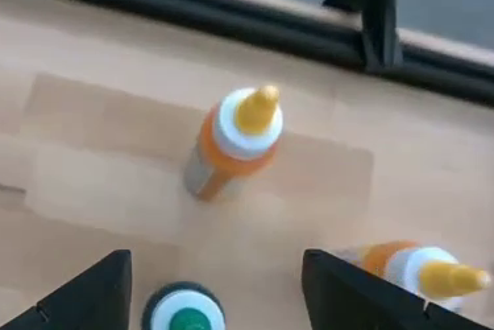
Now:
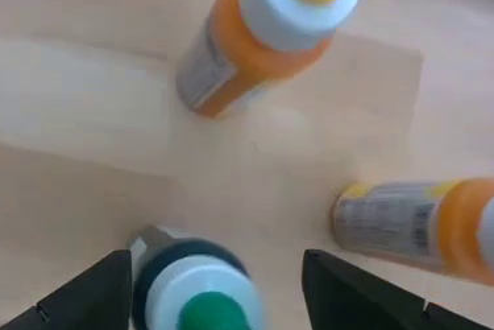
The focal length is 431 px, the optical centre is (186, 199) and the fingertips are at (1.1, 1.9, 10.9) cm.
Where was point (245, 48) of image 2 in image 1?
[216, 157]
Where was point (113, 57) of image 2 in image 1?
[139, 161]
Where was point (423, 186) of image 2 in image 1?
[358, 249]
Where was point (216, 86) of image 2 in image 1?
[205, 181]
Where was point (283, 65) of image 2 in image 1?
[242, 168]
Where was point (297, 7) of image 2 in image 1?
[243, 133]
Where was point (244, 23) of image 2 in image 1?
[213, 141]
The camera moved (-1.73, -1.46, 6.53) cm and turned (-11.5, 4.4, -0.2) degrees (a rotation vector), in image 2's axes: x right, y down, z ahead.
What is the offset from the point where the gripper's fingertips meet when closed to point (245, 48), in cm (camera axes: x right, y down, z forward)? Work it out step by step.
In image 1: (216, 157)
Lens distortion: small
Without the rotation = (216, 157) rotated by (11.5, -4.4, 0.2) degrees = (184, 67)
Disparity in x = 184 - 245 = -61 px
Pixels from centre = 184 - 186 = -2 px
Depth = (focal length · move right - pixels from centre · move ahead) / disparity = (431 · (-1.73) - (-2) · 6.53) / (-61) = (-745.63 - (-13.06)) / (-61) = -732.57 / (-61) = 12.0 cm
Right of the camera = (x - centre x) · depth / focal length = (245 - 186) · 12.0 / 431 = 1.6 cm
Down from the camera = (y - centre y) · depth / focal length = (48 - 199) · 12.0 / 431 = -4.2 cm
Offset = (right, down, depth) - fingertips = (1.6, -4.2, 12.0) - (1.1, 1.9, 10.9) = (0.5, -6.1, 1.1) cm
Between the fingers? no
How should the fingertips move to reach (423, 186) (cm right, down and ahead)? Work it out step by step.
In image 1: (358, 249)
Lens distortion: small
Without the rotation = (358, 249) rotated by (11.5, -4.4, 0.2) degrees = (320, 162)
Disparity in x = 320 - 423 = -103 px
Pixels from centre = 320 - 186 = 134 px
Depth = (focal length · move right - pixels from centre · move ahead) / disparity = (431 · (-1.73) - 134 · 6.53) / (-103) = (-745.63 - 875.02) / (-103) = -1620.65 / (-103) = 15.7 cm
Right of the camera = (x - centre x) · depth / focal length = (423 - 186) · 15.7 / 431 = 8.6 cm
Down from the camera = (y - centre y) · depth / focal length = (186 - 199) · 15.7 / 431 = -0.5 cm
Offset = (right, down, depth) - fingertips = (8.6, -0.5, 15.7) - (1.1, 1.9, 10.9) = (7.5, -2.4, 4.8) cm
Between the fingers? no
